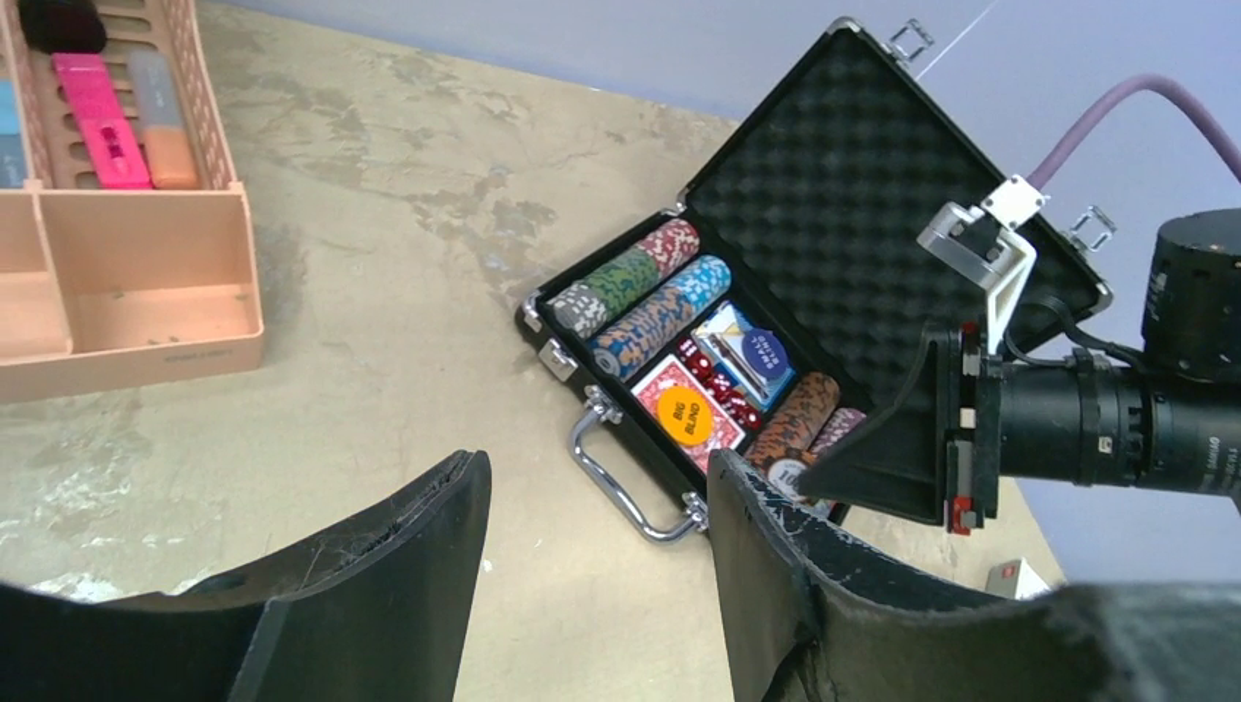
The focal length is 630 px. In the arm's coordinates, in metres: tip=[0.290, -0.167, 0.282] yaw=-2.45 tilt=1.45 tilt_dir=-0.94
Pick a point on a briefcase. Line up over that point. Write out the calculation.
Briefcase: at (726, 329)
Spot straight below the gripper: (390, 648)
Offset right in the picture ~ 0.223 m
Offset up in the picture ~ 0.268 m
Picture right, in the arm's axes = (cos(yaw), sin(yaw)) = (cos(-2.45), sin(-2.45)) = (-0.770, -0.638)
Picture up, in the arm's axes = (-sin(yaw), cos(yaw)) = (0.638, -0.770)
Move = offset right * picture right + offset up * picture up = 0.223 * (-0.770, -0.638) + 0.268 * (0.638, -0.770) = (-0.001, -0.349) m
Goal = tip + move = (0.290, -0.167) + (-0.001, -0.349) = (0.289, -0.516) m
Length of the move = sqrt((-0.001)**2 + (-0.349)**2) = 0.349 m
Lined up before the move (within 0.02 m)? 0.349 >= 0.02, so no
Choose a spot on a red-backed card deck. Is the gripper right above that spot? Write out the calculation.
Red-backed card deck: at (669, 373)
Spot straight below the gripper: (390, 648)
Offset right in the picture ~ 0.168 m
Offset up in the picture ~ 0.210 m
Picture right, in the arm's axes = (cos(yaw), sin(yaw)) = (cos(-2.45), sin(-2.45)) = (-0.770, -0.638)
Picture up, in the arm's axes = (-sin(yaw), cos(yaw)) = (0.638, -0.770)
Move = offset right * picture right + offset up * picture up = 0.168 * (-0.770, -0.638) + 0.210 * (0.638, -0.770) = (0.005, -0.269) m
Goal = tip + move = (0.290, -0.167) + (0.005, -0.269) = (0.295, -0.436) m
Length of the move = sqrt(0.005**2 + (-0.269)**2) = 0.269 m
Lined up (within 0.02 m)? 0.269 >= 0.02, so no
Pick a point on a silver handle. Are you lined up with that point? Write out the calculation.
Silver handle: at (600, 410)
Spot straight below the gripper: (390, 648)
Offset right in the picture ~ 0.107 m
Offset up in the picture ~ 0.161 m
Picture right, in the arm's axes = (cos(yaw), sin(yaw)) = (cos(-2.45), sin(-2.45)) = (-0.770, -0.638)
Picture up, in the arm's axes = (-sin(yaw), cos(yaw)) = (0.638, -0.770)
Move = offset right * picture right + offset up * picture up = 0.107 * (-0.770, -0.638) + 0.161 * (0.638, -0.770) = (0.020, -0.192) m
Goal = tip + move = (0.290, -0.167) + (0.020, -0.192) = (0.310, -0.359) m
Length of the move = sqrt(0.020**2 + (-0.192)**2) = 0.193 m
Lined up (within 0.02 m)? 0.193 >= 0.02, so no
